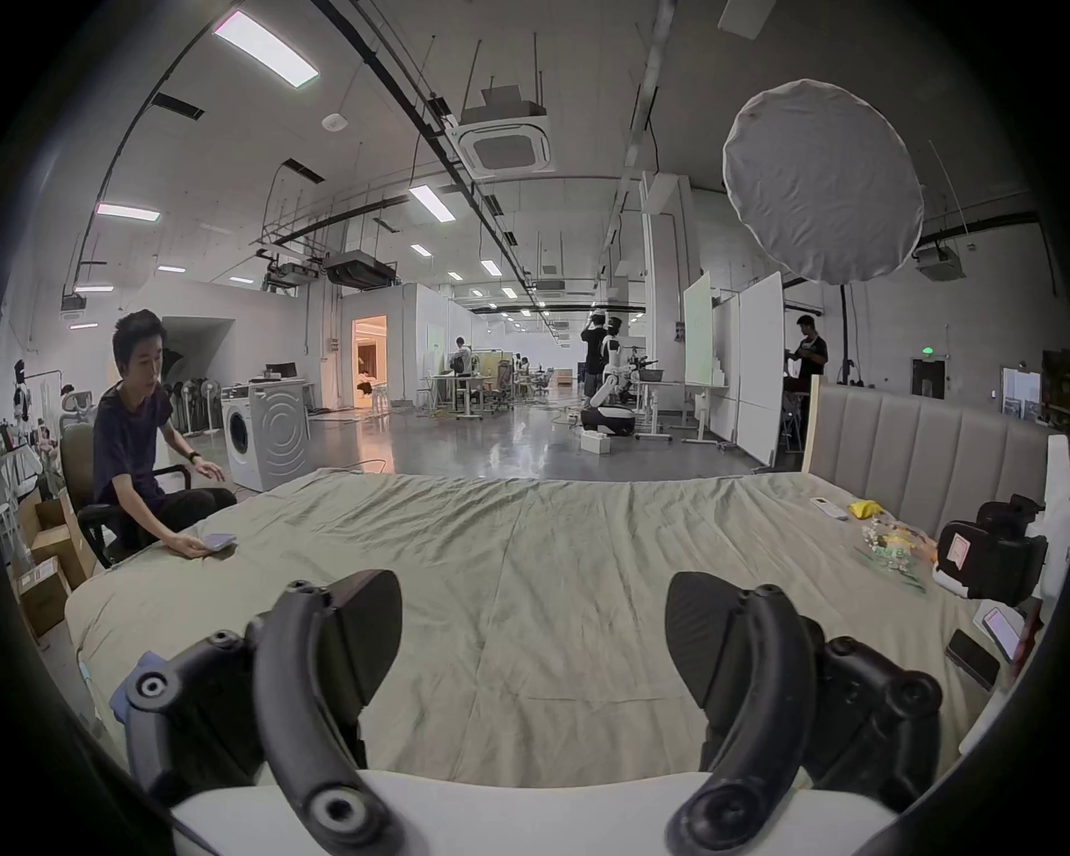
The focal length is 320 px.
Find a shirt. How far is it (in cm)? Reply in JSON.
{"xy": [596, 334], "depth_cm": 418.1}
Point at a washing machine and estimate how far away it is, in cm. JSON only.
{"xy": [265, 426], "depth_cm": 184.8}
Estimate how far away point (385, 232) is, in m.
5.966
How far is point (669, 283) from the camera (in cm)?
532.8
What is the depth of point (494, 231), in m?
5.399
